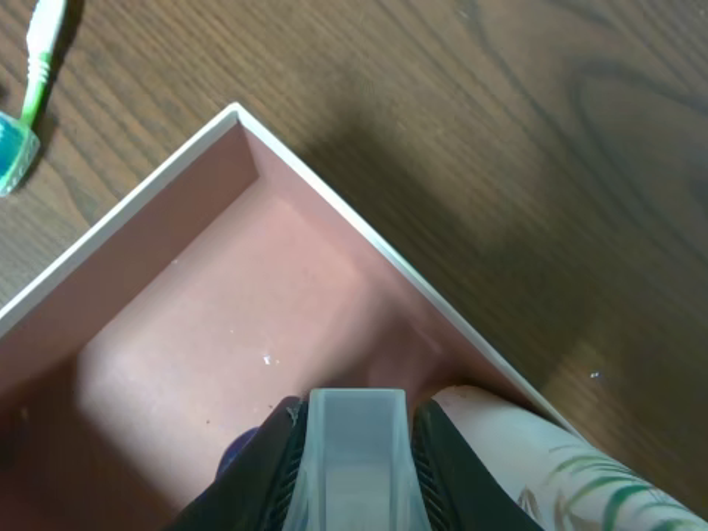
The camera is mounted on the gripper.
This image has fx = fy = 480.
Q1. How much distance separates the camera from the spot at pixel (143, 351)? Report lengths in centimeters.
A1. 23.6 cm from the camera.

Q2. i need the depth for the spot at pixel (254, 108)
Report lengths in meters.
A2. Maybe 0.255 m.

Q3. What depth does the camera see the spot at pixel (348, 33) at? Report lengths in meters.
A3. Somewhere near 0.264 m.

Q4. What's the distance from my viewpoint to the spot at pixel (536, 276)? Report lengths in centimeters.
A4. Depth: 26.3 cm.

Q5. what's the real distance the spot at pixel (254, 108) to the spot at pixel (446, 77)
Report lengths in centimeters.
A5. It comes to 10.8 cm.

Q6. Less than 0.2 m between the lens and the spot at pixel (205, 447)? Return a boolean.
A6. false

